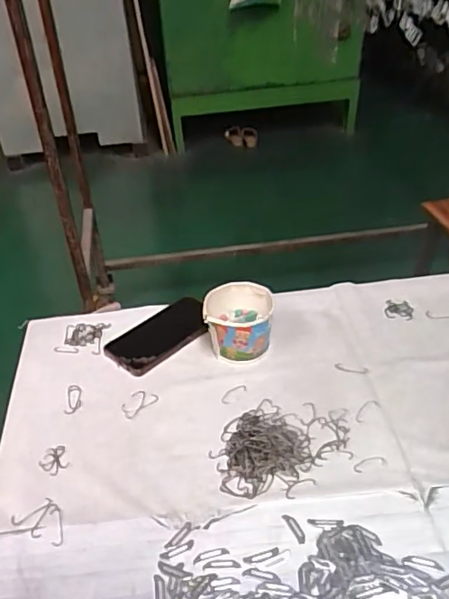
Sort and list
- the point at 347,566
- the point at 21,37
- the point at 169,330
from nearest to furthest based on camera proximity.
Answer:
1. the point at 347,566
2. the point at 169,330
3. the point at 21,37

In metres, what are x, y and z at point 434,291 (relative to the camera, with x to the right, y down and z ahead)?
(0.327, -0.009, 0.873)

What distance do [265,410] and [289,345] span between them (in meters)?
0.14

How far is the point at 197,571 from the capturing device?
0.50m

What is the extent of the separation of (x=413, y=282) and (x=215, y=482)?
49.3 cm

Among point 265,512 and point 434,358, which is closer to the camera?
point 265,512

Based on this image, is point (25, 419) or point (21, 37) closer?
point (25, 419)

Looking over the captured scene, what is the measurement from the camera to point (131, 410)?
26.76 inches

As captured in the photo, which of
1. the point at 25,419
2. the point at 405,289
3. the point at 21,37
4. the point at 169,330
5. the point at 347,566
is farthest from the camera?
the point at 21,37

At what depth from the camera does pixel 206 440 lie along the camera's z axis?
0.63 metres

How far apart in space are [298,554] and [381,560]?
0.08 m

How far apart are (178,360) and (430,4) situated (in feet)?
4.63

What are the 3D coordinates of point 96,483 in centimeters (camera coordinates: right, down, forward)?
(-14.3, 20.5, 59.0)

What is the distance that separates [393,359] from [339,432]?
0.16 meters

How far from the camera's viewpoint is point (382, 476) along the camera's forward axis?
586mm

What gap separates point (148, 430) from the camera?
2.149 feet

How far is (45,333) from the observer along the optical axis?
808mm

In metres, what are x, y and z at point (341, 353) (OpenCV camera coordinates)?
(0.160, 0.075, 0.755)

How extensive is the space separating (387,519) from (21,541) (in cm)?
37.4

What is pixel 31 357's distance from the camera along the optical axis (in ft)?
2.51

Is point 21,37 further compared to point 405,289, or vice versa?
point 21,37

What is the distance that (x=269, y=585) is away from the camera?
0.48 m

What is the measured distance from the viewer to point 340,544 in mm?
516
